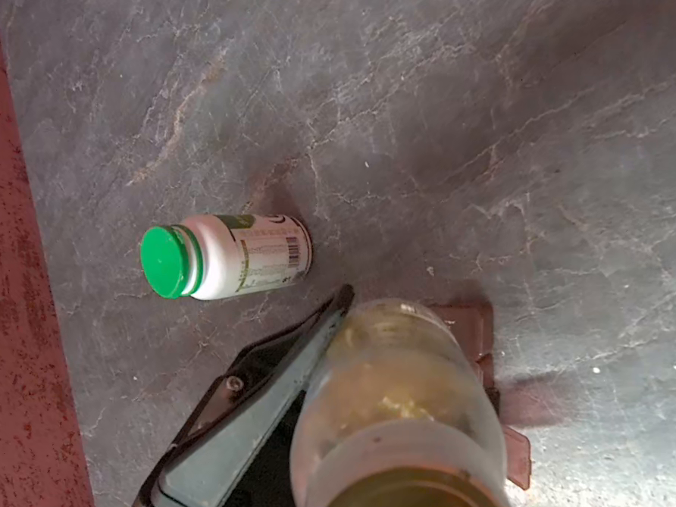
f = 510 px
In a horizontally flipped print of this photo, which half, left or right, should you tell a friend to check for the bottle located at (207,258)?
right
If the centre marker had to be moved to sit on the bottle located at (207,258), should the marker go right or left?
left
